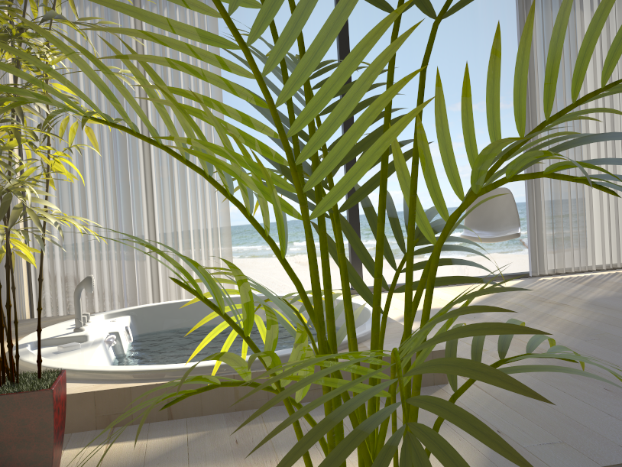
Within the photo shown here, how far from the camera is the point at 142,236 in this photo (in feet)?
13.8

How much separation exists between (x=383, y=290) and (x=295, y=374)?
3.96 meters

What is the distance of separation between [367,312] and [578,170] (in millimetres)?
2473

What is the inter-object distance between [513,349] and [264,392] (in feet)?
3.78

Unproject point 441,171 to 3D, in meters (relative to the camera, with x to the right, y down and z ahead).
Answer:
(2.90, -1.38, 14.92)

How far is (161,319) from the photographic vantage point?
3.71 m

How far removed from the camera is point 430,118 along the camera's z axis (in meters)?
14.9

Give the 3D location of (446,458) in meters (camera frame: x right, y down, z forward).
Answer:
(0.10, 0.16, 0.49)

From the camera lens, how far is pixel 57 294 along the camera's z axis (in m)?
4.13

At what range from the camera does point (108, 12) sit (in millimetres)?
4156

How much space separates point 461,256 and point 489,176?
1456 cm

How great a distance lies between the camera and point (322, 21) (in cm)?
1472

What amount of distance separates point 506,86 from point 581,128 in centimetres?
1044

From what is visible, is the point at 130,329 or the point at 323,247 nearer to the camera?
the point at 323,247

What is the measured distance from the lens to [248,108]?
14627 millimetres

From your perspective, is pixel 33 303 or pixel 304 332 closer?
pixel 304 332

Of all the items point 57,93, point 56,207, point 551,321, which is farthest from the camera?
point 551,321

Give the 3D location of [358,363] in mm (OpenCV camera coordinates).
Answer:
(60, 163, 857)

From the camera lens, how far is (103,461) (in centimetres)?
194

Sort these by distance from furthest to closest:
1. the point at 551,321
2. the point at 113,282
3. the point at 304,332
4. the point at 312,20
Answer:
the point at 312,20, the point at 113,282, the point at 551,321, the point at 304,332

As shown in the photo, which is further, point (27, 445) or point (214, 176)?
point (214, 176)

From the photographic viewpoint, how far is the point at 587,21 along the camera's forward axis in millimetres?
4742

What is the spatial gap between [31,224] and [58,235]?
164mm
